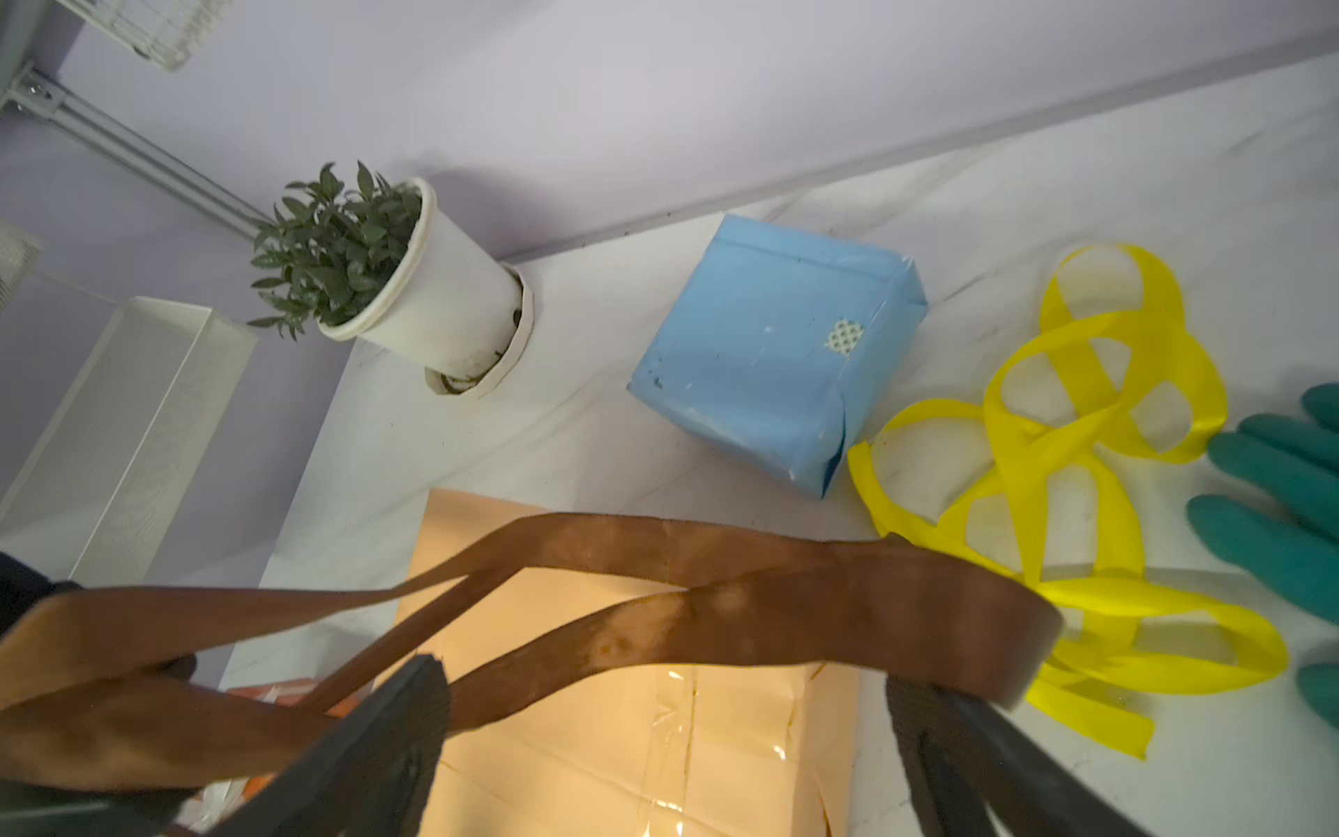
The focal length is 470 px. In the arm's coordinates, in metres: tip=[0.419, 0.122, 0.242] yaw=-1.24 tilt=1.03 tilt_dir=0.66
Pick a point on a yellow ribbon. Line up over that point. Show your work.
Yellow ribbon: at (1034, 448)
Where the gripper would land: (784, 678)
Gap right in the image ≈ 0.116 m
Gap up in the image ≈ 0.102 m
Image right, in the arm's axes = (cos(yaw), sin(yaw)) = (cos(-1.24), sin(-1.24)) = (0.325, -0.946)
Image up, in the arm's axes = (-sin(yaw), cos(yaw)) = (0.946, 0.325)
Move = gap right × image right + gap up × image up = 0.116 × (0.325, -0.946) + 0.102 × (0.946, 0.325) = (0.134, -0.077) m
Goal = tip + move = (0.419, 0.122) + (0.134, -0.077) = (0.553, 0.045) m
Distance to move = √(0.134² + (-0.077)²) = 0.155 m
Already lined up (within 0.02 m)? 0.155 ≥ 0.02, so no
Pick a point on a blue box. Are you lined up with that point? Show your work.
Blue box: at (769, 361)
Where the gripper would land: (784, 678)
Gap right in the image ≈ -0.005 m
Gap up in the image ≈ 0.153 m
Image right, in the arm's axes = (cos(yaw), sin(yaw)) = (cos(-1.24), sin(-1.24)) = (0.325, -0.946)
Image up, in the arm's axes = (-sin(yaw), cos(yaw)) = (0.946, 0.325)
Move = gap right × image right + gap up × image up = -0.005 × (0.325, -0.946) + 0.153 × (0.946, 0.325) = (0.143, 0.054) m
Goal = tip + move = (0.419, 0.122) + (0.143, 0.054) = (0.562, 0.176) m
Distance to move = √(0.143² + 0.054²) = 0.153 m
Lined up (within 0.02 m)? 0.153 ≥ 0.02, so no
